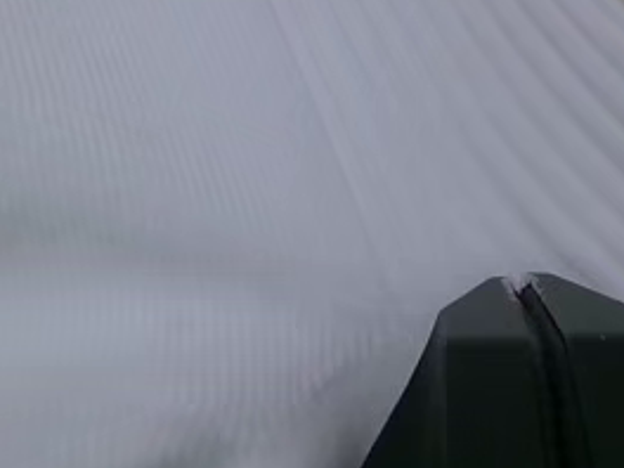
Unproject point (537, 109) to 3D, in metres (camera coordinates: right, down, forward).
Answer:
(0.027, -0.015, 0.108)

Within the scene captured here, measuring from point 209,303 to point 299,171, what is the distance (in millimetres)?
19

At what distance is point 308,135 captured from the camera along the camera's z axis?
109 mm

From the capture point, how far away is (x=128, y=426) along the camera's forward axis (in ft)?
0.285

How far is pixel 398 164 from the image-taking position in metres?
0.107

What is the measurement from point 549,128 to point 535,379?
0.046 meters

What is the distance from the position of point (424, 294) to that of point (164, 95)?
3.7 centimetres

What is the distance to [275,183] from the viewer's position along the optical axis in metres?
0.105

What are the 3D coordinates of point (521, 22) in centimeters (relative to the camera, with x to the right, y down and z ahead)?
(2.6, -2.6, 11.3)

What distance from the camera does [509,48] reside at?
112 millimetres

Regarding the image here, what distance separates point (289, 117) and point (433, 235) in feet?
0.072

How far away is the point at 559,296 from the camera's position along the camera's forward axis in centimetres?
8.8

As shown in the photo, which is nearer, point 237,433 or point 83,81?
point 237,433

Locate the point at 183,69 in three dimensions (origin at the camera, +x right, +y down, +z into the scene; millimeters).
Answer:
(-14, -19, 109)

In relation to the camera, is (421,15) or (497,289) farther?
(421,15)

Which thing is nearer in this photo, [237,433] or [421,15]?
[237,433]

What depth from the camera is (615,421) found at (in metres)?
0.065

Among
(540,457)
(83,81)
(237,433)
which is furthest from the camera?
(83,81)

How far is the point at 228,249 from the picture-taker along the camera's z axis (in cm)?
10.0

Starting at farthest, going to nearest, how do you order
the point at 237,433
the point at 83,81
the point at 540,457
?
the point at 83,81
the point at 237,433
the point at 540,457

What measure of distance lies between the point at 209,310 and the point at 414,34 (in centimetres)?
4.3

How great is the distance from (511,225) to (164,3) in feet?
0.159

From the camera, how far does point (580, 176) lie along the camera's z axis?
106mm
